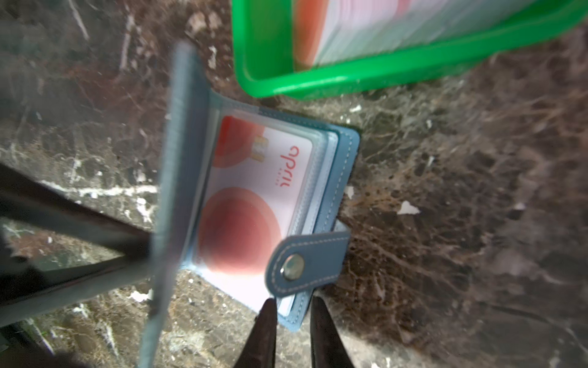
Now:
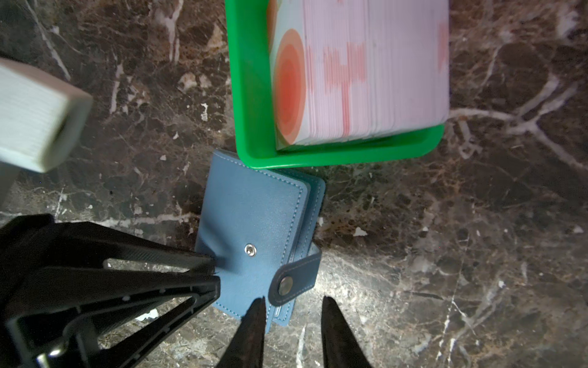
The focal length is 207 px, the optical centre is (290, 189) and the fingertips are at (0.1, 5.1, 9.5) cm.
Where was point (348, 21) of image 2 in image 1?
out of view
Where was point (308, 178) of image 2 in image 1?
[334, 128]
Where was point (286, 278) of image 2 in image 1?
[293, 256]
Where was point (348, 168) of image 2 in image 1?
[393, 116]
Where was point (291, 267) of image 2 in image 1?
[301, 241]
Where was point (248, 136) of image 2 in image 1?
[249, 47]
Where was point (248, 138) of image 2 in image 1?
[250, 51]
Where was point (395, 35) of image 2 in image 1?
out of view
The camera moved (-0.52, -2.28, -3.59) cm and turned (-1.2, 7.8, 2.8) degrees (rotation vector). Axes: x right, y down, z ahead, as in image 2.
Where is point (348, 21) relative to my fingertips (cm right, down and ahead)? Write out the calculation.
In image 1: out of view, so can't triangulate
Estimated depth ≈ 8.6 cm
Right of the camera ≈ 2.4 cm
Down from the camera ≈ -6.6 cm
From the fingertips = (right, down, depth) - fingertips = (2.4, -6.6, 8.6) - (0.1, 5.1, 9.5) = (2.3, -11.7, -0.9) cm
Between the fingers? no
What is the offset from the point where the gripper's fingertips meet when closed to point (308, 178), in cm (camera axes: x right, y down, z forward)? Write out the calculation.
In image 1: (334, 128)
Lens distortion: small
Corrected for the turn = (334, 128) rotated by (1.2, -7.8, -2.8) degrees = (302, 123)
Disparity in y = 123 - 178 = -55 px
Pixels from centre = 123 - 189 = -66 px
Depth = (focal length × move down - pixels from centre × move ahead) / disparity = (207 × (-2.28) - (-66) × (-3.59)) / (-55) = (-471.96 - 236.94) / (-55) = -708.9 / (-55) = 12.9 cm
Right of the camera = (x - centre x) × depth / focal length = (308 - 290) × 12.9 / 207 = 1.1 cm
Down from the camera = (y - centre y) × depth / focal length = (178 - 189) × 12.9 / 207 = -0.7 cm
From the fingertips = (right, down, depth) - fingertips = (1.1, -0.7, 12.9) - (0.1, 5.1, 9.5) = (1.0, -5.8, 3.4) cm
Between the fingers? no
